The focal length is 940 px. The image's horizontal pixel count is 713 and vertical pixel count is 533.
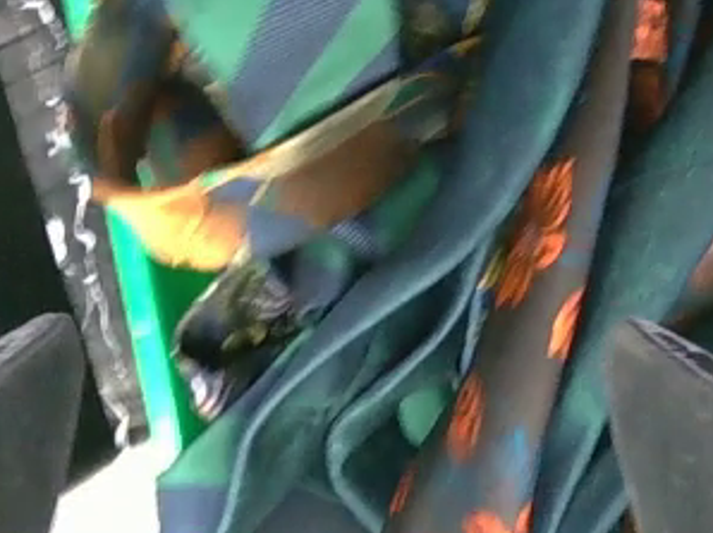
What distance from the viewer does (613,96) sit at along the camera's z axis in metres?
0.22

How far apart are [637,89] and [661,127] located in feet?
0.04

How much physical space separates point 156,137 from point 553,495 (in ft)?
0.48

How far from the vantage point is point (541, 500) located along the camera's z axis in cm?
23.9

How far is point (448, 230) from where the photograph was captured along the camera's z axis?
228 mm

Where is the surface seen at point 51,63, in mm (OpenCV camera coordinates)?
(-124, -83, 377)

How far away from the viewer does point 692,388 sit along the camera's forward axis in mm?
114

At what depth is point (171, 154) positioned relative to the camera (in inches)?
10.50

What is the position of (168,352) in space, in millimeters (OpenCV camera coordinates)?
(-63, 29, 316)

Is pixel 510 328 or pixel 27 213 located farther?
pixel 27 213

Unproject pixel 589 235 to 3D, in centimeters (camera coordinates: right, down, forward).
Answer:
(5.5, -0.8, 22.1)

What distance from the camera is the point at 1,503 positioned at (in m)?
0.12

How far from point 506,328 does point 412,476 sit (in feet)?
0.23

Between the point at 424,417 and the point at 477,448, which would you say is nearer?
the point at 477,448

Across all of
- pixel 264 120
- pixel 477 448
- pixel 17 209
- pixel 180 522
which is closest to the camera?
pixel 264 120

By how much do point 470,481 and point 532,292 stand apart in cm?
5.4

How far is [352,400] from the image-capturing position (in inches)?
11.39

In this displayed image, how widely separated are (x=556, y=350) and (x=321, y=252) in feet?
0.24

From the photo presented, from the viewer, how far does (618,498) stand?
0.758 ft

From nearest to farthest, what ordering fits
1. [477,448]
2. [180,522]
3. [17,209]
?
[477,448] → [180,522] → [17,209]

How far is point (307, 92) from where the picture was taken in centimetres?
22.3

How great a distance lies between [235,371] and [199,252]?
0.08 m

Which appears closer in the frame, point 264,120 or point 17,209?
point 264,120
